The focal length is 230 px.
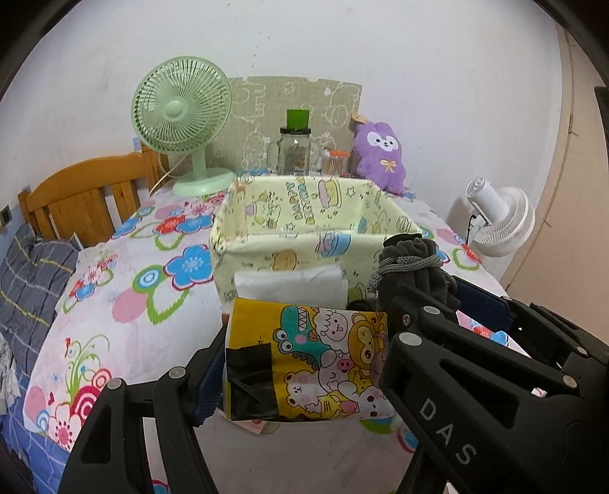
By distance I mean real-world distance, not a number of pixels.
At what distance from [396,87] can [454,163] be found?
34.7cm

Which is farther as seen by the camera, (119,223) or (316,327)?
(119,223)

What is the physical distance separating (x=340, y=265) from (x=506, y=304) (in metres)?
0.138

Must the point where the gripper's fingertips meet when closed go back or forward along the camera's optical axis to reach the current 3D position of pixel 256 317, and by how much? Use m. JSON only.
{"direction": "back", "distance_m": 0.040}

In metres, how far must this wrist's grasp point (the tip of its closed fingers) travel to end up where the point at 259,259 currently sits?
0.075

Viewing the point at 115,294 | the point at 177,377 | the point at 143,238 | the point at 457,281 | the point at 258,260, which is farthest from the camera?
the point at 143,238

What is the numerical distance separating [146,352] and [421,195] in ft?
2.808

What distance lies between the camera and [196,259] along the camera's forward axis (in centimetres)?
30.4

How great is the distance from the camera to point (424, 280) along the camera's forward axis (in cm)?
11.2

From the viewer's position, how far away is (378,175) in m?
0.530

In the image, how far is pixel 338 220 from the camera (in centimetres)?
33.6

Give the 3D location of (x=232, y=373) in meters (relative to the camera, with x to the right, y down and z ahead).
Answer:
(-0.027, 0.040, 0.077)

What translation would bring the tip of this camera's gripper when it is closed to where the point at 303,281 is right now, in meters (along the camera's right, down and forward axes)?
(-0.003, -0.023, 0.049)

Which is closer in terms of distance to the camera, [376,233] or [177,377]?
[177,377]

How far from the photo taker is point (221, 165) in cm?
61.2

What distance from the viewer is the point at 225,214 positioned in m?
0.214

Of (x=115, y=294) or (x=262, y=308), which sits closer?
(x=262, y=308)

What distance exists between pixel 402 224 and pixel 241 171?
1.729 feet

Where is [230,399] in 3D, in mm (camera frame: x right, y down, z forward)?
(-29, 50, 74)

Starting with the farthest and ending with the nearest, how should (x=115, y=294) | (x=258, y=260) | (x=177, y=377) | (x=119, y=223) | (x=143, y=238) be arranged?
1. (x=119, y=223)
2. (x=143, y=238)
3. (x=115, y=294)
4. (x=258, y=260)
5. (x=177, y=377)

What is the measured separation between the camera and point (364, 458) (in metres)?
0.132

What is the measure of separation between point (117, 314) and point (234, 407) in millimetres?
249

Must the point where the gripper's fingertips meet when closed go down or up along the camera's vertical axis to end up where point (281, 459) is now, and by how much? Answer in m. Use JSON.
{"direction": "down", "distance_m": 0.111}

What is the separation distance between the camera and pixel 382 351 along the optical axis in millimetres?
95

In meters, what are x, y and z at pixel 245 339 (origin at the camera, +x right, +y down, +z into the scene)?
(-0.024, 0.029, 0.085)

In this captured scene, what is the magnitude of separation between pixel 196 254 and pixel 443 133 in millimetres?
794

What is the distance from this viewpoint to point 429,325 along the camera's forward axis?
69 mm
